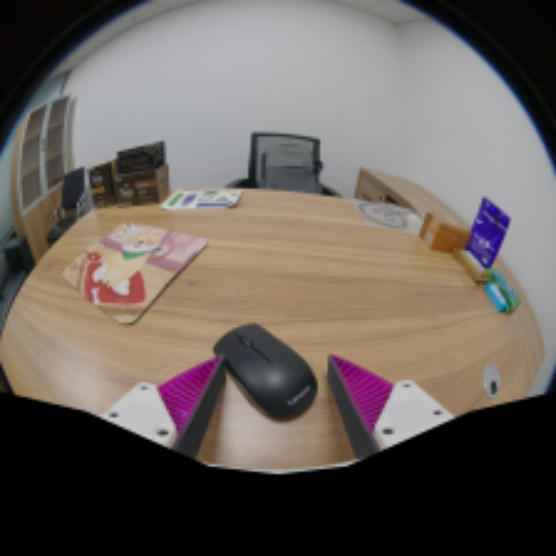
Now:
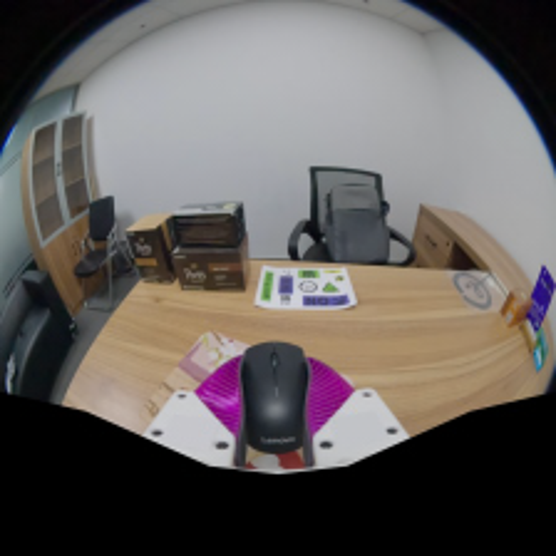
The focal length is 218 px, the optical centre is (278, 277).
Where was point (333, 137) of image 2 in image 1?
[282, 110]
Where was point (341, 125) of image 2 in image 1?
[290, 100]
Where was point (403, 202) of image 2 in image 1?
[348, 170]
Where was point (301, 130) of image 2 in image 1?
[252, 104]
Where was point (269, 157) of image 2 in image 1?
[221, 128]
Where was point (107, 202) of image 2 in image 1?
[79, 173]
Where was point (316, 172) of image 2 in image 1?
[257, 137]
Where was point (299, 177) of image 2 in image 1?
[247, 145]
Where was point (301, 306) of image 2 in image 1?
[194, 207]
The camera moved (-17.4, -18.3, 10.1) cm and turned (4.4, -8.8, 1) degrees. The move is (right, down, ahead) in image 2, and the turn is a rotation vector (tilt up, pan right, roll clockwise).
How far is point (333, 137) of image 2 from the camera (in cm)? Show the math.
In image 1: (282, 110)
Lens distortion: too large to triangulate
Depth ≈ 123.6 cm
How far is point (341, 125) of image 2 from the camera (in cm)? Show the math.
In image 1: (290, 100)
Lens distortion: too large to triangulate
Depth ≈ 117.3 cm
